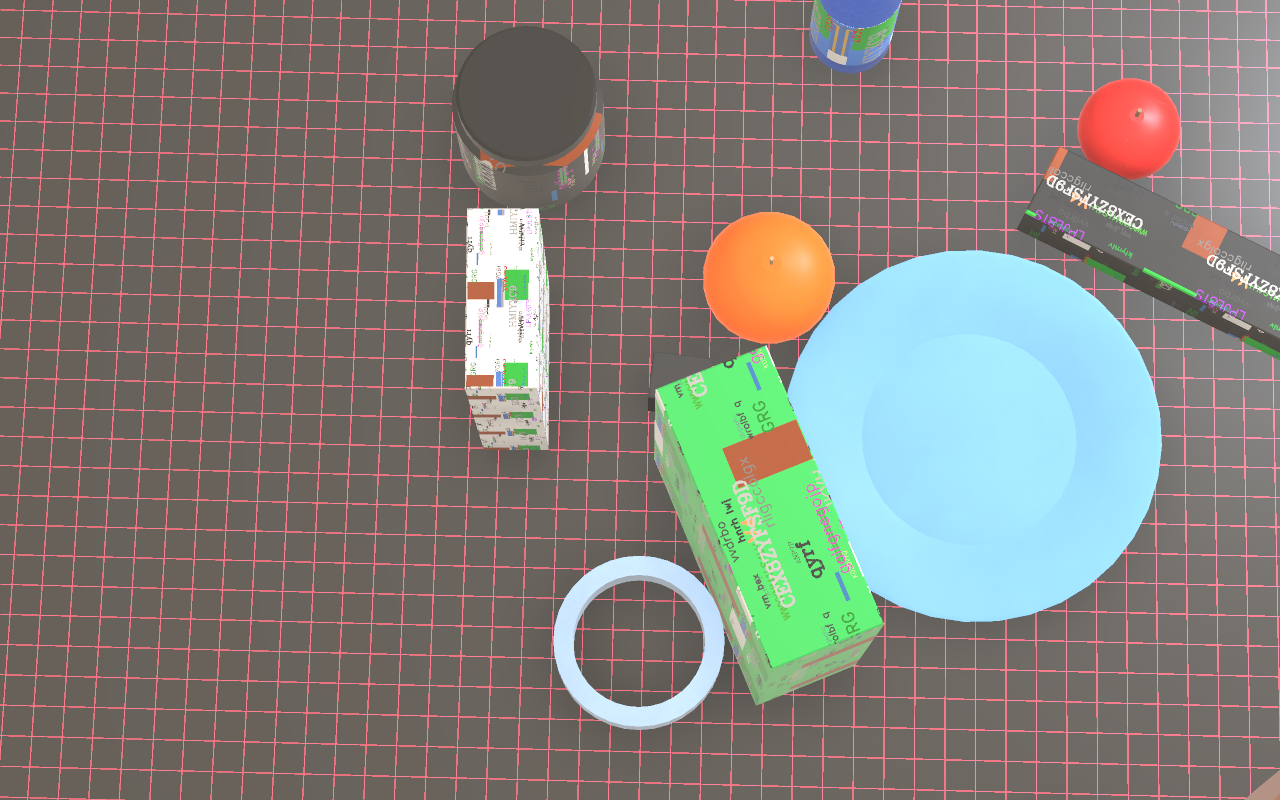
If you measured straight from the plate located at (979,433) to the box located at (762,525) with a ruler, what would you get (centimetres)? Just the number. 26
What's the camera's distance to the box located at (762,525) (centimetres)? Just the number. 144
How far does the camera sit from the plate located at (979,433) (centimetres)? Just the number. 165
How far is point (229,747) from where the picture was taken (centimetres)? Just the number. 162
